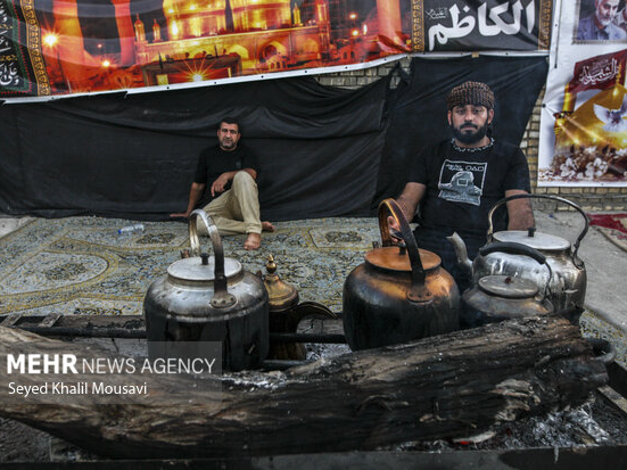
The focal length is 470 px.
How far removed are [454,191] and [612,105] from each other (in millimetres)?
3785

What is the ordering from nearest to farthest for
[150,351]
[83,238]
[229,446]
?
[229,446]
[150,351]
[83,238]

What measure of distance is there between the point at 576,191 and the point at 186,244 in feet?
15.6

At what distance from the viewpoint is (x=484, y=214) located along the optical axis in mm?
3023

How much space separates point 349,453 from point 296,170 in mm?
4556

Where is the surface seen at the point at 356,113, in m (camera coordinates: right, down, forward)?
(0.51, -1.43, 5.51)

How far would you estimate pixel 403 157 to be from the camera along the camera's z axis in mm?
5641

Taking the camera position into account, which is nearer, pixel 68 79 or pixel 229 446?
pixel 229 446

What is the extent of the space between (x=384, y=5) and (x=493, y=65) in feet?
4.65

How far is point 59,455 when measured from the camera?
160cm

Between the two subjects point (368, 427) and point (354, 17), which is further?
point (354, 17)

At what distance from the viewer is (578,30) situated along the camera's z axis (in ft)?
17.3

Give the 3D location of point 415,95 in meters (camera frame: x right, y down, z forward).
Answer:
(1.20, -1.64, 5.47)

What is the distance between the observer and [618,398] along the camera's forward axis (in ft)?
6.00

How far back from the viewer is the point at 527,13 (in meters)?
5.16

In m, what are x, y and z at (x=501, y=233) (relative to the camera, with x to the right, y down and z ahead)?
(0.87, -0.01, 2.16)

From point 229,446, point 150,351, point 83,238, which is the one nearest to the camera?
point 229,446

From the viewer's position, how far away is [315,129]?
18.3ft

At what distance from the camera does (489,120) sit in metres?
3.13

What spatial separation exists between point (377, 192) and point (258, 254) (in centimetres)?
196

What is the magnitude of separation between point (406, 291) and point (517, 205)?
5.15 feet

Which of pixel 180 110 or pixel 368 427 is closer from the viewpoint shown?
pixel 368 427

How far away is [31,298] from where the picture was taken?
3.50m
